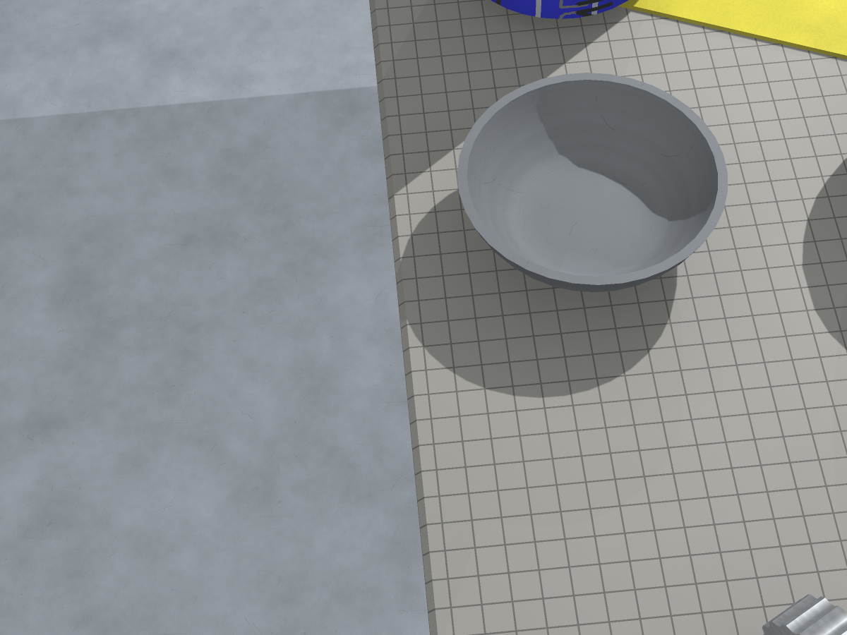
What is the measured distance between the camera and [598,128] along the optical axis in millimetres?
472

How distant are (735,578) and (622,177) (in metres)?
0.140

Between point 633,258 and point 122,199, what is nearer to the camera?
point 633,258

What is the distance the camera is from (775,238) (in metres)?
0.461

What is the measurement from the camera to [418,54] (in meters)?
0.509

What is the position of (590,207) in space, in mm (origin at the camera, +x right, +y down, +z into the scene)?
(54, -35, 465)

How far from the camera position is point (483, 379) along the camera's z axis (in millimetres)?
436

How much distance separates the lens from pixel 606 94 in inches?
18.36

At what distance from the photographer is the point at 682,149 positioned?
45.9 cm

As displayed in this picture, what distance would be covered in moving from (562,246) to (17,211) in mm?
1156

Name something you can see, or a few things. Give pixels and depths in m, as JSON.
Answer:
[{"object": "bowl", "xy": [592, 180], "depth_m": 0.470}]

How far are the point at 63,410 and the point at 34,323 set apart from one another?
0.355ft

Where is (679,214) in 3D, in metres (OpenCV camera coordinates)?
(0.081, -0.033, 0.455)

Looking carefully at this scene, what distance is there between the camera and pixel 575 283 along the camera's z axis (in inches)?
16.58

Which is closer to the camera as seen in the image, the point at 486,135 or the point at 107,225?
the point at 486,135

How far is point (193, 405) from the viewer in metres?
1.376

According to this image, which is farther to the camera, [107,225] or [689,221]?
[107,225]

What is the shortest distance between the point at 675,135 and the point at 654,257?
4.2cm
